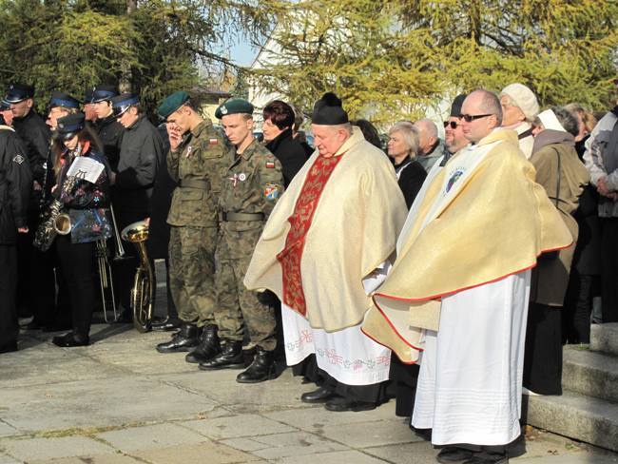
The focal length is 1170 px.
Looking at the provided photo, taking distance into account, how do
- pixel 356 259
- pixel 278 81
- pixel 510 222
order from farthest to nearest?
pixel 278 81, pixel 356 259, pixel 510 222

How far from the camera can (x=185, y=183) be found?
902cm

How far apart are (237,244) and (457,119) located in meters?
2.35

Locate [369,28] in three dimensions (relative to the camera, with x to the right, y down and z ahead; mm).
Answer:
(1173, -3961, 22734)

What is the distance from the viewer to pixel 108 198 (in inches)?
377

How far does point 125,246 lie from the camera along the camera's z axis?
35.2 feet

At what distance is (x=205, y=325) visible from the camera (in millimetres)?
8891

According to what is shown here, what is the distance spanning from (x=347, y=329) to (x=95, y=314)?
4.54 m

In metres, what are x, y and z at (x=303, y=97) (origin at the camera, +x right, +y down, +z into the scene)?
(-0.10, -2.59, 22.55)

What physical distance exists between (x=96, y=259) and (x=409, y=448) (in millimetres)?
4952

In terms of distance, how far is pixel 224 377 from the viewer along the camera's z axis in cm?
815

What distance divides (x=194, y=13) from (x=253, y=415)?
601 inches

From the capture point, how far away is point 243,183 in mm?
8219

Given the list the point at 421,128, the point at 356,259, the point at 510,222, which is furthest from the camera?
the point at 421,128

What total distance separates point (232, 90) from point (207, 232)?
49.9 ft

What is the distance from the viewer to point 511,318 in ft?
19.2

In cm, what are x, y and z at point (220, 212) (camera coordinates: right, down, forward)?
(-65, -14, 851)

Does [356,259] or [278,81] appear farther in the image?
[278,81]

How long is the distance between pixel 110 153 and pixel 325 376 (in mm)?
4167

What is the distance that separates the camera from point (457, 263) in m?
5.85

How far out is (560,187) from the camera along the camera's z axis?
710cm

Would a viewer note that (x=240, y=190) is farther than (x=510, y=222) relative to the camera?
Yes

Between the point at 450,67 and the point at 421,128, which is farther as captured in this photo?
the point at 450,67
